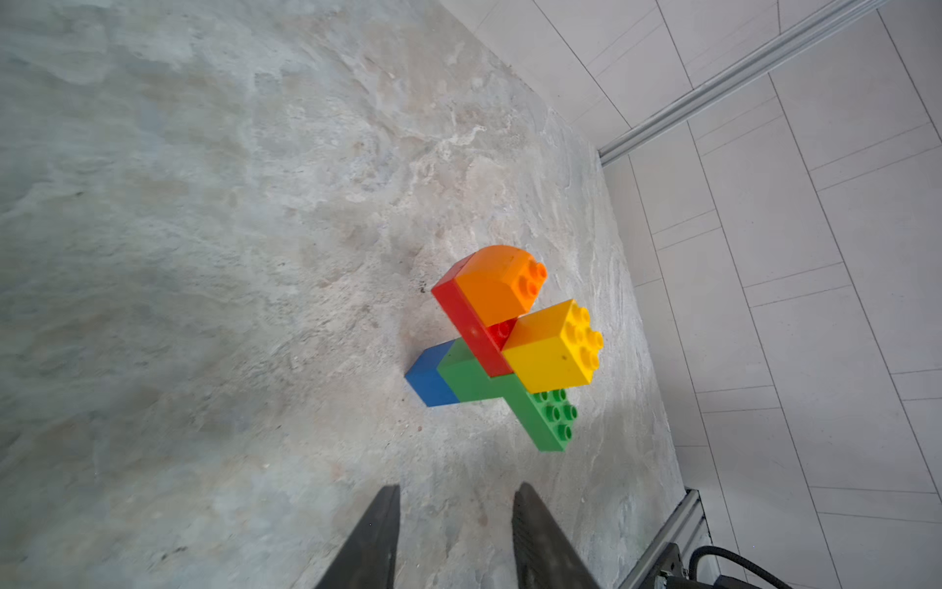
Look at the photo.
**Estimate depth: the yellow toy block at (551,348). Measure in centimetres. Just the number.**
16.8

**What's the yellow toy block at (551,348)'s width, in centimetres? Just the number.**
5.2

